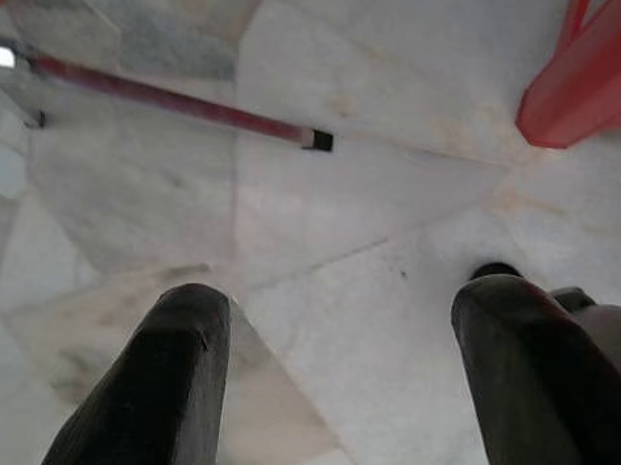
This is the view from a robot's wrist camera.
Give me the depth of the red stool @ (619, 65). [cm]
It's about 39.1 cm away.
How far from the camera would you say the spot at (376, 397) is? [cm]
64.7 cm, roughly.
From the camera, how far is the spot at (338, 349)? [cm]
Maybe 65.5 cm.
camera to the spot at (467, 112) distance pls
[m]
Its depth is about 0.628 m.
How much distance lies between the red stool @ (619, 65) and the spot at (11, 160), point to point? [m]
roughly 0.739 m
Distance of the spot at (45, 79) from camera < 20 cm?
nope
